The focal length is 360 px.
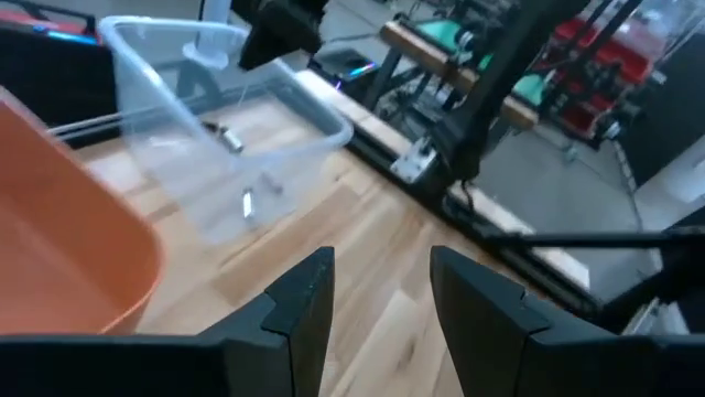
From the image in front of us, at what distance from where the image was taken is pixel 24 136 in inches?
11.21

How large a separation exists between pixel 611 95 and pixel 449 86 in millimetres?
1535

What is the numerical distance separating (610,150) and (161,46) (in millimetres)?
5821

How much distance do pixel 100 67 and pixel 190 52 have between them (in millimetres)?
1258

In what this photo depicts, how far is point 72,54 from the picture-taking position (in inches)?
52.55

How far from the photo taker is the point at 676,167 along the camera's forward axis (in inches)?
149.89

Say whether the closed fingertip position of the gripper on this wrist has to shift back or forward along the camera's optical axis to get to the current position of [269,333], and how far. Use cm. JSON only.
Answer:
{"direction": "back", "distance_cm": 5.3}

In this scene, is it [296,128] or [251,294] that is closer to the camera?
[251,294]

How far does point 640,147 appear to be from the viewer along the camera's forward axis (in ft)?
12.935

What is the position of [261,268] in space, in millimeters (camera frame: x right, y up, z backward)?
(-110, -79, -421)

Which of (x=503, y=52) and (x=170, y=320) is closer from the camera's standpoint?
(x=170, y=320)

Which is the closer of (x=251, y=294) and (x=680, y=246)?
(x=251, y=294)

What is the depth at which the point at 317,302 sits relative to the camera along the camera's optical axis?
77 mm

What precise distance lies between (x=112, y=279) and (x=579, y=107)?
9.563 feet

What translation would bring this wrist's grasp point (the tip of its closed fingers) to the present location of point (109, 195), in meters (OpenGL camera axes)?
(-0.193, 0.024, -0.155)

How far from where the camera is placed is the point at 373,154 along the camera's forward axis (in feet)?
2.226

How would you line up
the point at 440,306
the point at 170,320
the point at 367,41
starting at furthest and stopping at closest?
the point at 367,41 > the point at 170,320 > the point at 440,306

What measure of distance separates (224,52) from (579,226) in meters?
3.377

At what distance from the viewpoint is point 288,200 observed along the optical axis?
48.7 centimetres

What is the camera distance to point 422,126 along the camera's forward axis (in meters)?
2.628

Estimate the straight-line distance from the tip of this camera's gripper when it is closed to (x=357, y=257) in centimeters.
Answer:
39.3

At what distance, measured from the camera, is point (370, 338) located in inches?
16.37

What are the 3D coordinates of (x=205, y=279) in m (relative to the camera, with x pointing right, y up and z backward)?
(-0.160, -0.083, -0.382)

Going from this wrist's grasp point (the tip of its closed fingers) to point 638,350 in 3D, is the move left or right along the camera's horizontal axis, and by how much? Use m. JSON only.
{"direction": "right", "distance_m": 0.022}

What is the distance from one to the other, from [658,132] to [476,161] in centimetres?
448.9

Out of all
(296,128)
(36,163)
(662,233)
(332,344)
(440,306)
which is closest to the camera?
(440,306)

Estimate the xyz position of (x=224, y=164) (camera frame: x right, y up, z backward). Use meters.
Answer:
(-0.121, 0.034, -0.330)
